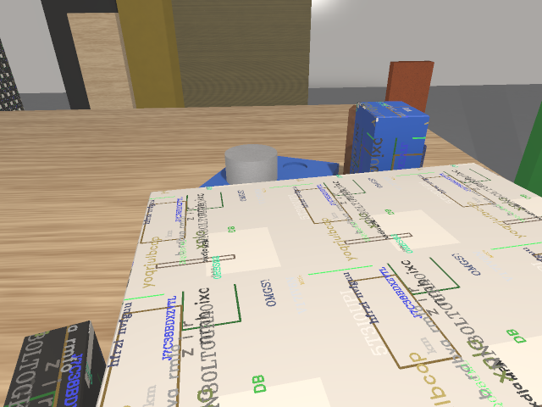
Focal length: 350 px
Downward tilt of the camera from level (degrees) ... 28 deg
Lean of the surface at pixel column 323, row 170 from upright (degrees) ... 90 deg
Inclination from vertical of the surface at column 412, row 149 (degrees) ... 0 deg
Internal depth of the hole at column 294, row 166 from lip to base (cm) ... 0.3 centimetres
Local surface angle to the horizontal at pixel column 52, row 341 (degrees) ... 0 deg
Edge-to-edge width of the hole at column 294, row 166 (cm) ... 2.7 centimetres
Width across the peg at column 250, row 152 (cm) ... 5.1 centimetres
